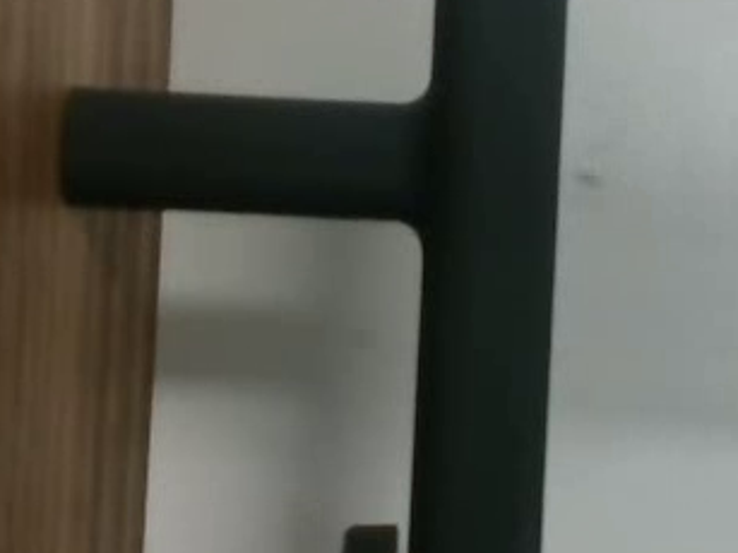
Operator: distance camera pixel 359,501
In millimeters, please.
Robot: 247
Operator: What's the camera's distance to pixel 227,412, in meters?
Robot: 0.250
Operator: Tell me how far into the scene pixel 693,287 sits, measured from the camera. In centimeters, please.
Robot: 24.4
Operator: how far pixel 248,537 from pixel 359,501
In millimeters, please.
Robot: 20
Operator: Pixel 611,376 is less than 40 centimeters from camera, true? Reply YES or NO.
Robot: YES
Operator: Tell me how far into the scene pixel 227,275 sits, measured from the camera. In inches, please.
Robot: 9.9
